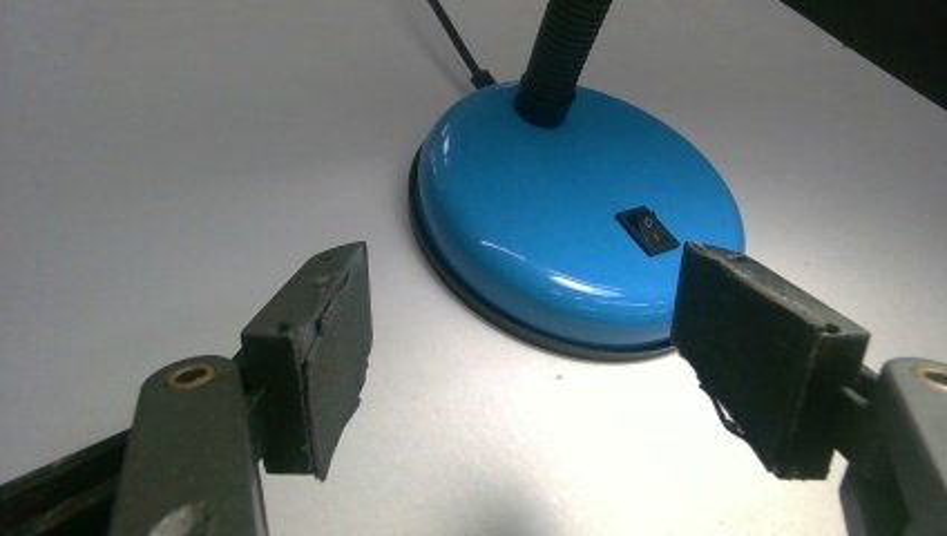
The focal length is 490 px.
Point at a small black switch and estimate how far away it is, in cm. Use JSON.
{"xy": [639, 219], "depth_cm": 17.9}
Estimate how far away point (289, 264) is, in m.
0.17
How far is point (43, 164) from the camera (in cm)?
17.2
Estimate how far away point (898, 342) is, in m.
0.20
